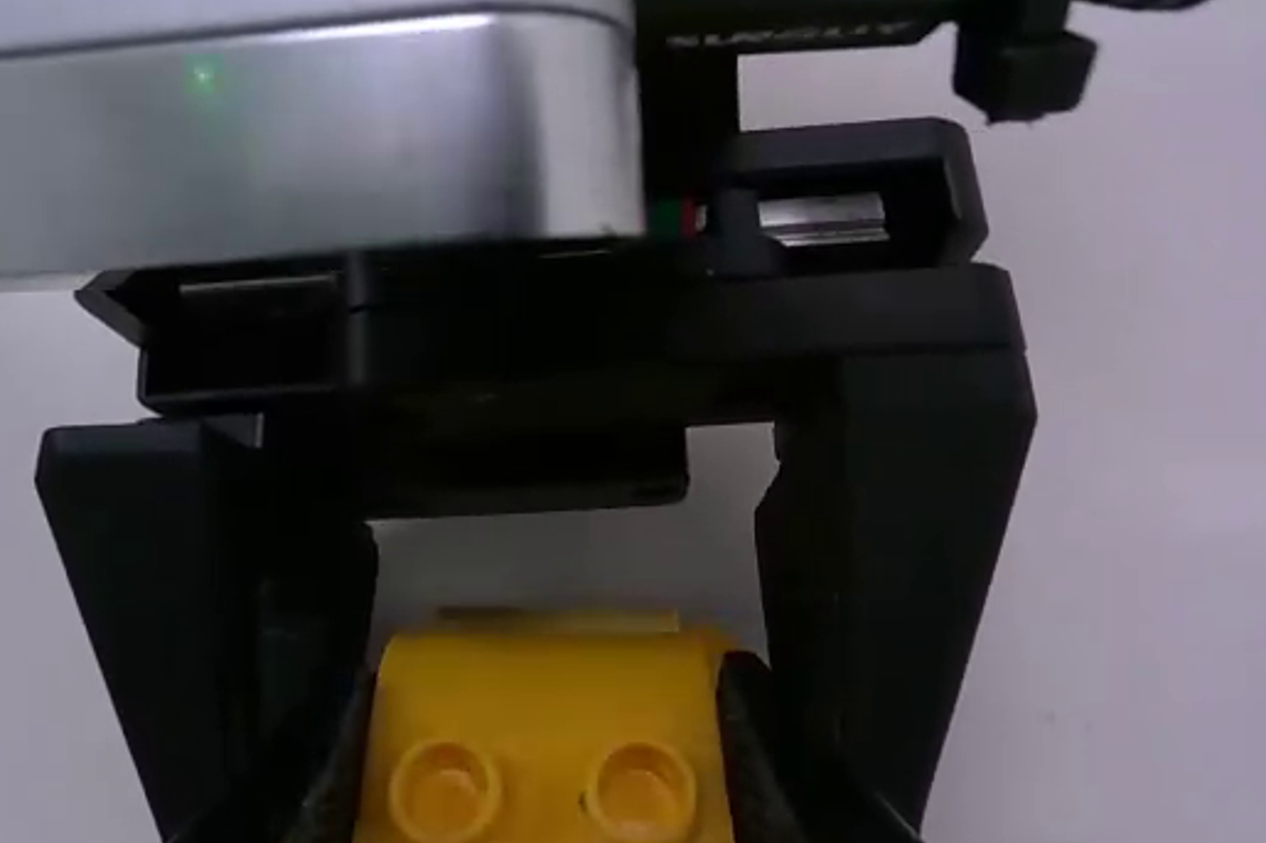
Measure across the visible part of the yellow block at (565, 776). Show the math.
Real size ~ 3.1 cm
Edges: (365, 776), (721, 776)
Size in pixels = 721 - 365 = 356 px
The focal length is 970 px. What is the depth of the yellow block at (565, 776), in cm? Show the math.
Depth = focal length * real size / size in pixels = 970 * 3.1 / 356 = 8.4 cm
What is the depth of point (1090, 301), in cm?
20.5
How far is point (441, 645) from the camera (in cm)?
9.5
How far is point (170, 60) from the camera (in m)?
0.048
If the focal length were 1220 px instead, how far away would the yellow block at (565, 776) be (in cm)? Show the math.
Depth = focal length * real size / size in pixels = 1220 * 3.1 / 356 = 10.6 cm
